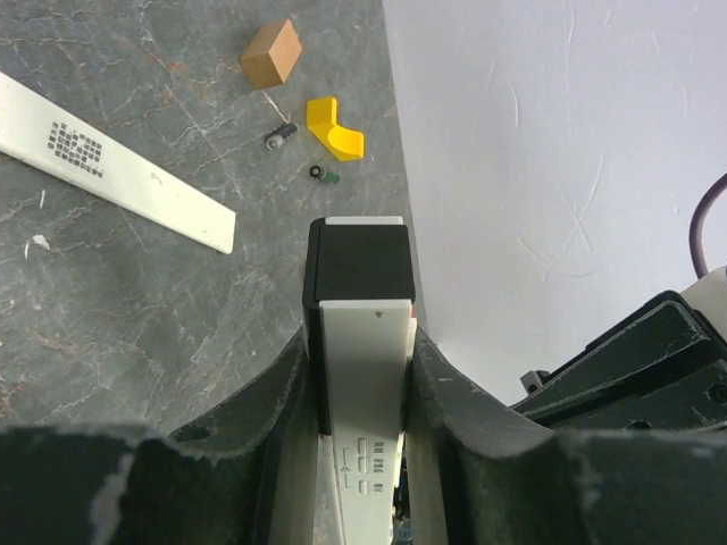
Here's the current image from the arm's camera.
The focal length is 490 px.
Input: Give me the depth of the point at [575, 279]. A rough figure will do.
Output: 74 cm
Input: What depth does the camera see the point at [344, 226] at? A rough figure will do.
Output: 12 cm
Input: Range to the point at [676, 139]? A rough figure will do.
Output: 65 cm
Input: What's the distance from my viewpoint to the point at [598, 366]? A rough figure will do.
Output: 21 cm
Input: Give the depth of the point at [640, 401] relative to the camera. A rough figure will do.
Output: 20 cm
